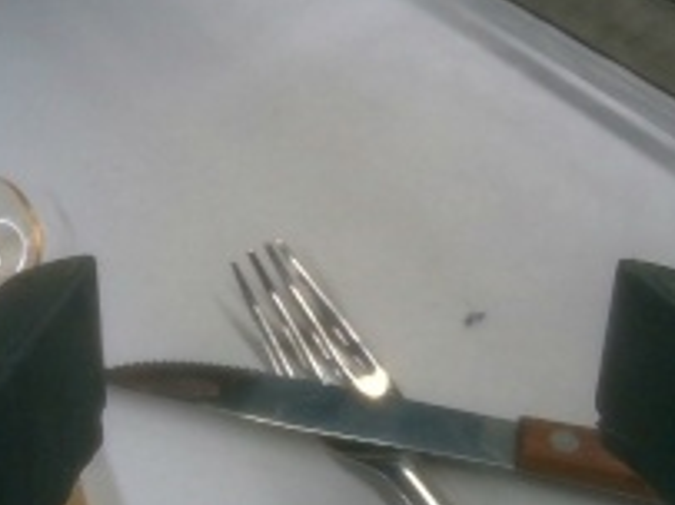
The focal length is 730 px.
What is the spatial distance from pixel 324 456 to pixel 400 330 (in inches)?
1.57

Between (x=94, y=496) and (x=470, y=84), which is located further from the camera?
(x=470, y=84)

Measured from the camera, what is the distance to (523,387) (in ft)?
0.599

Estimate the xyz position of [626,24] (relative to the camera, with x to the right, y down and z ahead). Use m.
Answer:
(0.090, -0.071, 0.231)

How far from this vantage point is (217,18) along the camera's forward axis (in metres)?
0.281

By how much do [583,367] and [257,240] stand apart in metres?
0.096

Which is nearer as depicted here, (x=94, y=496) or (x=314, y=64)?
(x=94, y=496)

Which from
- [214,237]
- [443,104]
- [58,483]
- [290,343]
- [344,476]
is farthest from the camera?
[443,104]

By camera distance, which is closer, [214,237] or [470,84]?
[214,237]

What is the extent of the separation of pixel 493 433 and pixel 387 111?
11.8cm

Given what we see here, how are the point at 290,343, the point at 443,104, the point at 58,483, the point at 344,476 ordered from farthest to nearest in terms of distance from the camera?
the point at 443,104
the point at 290,343
the point at 344,476
the point at 58,483

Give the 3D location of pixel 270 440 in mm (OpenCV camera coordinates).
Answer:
(-17, 46, 178)

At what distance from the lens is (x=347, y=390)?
179 millimetres

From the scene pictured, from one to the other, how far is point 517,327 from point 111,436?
0.356ft

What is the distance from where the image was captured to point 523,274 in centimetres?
20.2

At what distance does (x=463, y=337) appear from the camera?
0.630 feet

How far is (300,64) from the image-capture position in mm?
260

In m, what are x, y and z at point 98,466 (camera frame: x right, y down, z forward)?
(-0.060, 0.054, 0.177)

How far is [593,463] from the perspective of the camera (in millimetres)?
159

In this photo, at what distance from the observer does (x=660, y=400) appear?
90 mm

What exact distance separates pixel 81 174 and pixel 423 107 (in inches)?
4.58

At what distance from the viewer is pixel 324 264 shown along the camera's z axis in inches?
8.22
